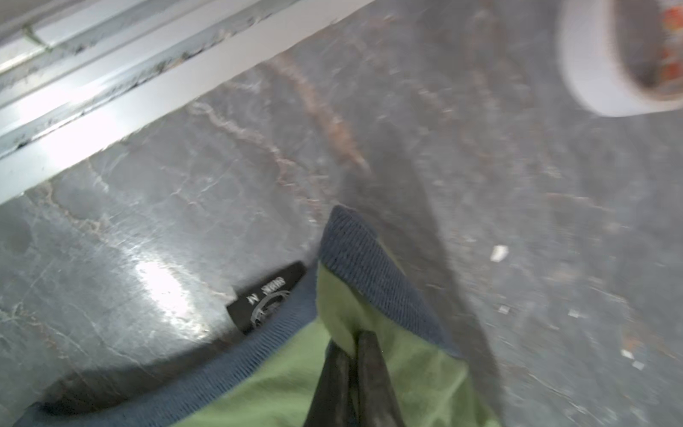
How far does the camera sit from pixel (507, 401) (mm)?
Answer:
187 millimetres
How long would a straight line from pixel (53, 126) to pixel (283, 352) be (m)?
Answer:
0.145 metres
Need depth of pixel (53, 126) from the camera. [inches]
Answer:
5.3 inches
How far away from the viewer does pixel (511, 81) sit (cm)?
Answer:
15.6 centimetres
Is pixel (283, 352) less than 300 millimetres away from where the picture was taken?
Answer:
yes
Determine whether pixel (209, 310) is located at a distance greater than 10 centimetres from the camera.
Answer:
yes
